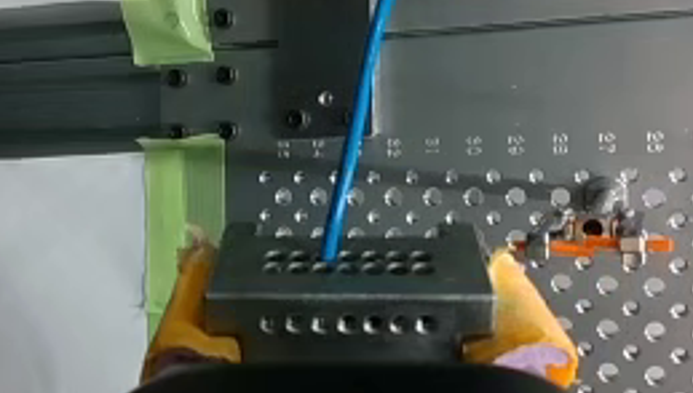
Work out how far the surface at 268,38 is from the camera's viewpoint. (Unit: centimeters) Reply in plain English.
Along the camera's viewing axis, the surface at 268,38 is 41.6 cm out.
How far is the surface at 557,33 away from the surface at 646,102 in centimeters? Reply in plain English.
A straight line from the surface at 557,33 to the surface at 646,102 would be 5.0 cm long.
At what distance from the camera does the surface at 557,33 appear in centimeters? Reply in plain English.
The surface at 557,33 is at a depth of 37.0 cm.
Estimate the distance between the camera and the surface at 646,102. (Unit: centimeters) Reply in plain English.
From the viewpoint of this photo, the surface at 646,102 is 36.0 cm away.
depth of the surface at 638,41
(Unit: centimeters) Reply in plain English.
The camera is separated from the surface at 638,41 by 36.0 cm.
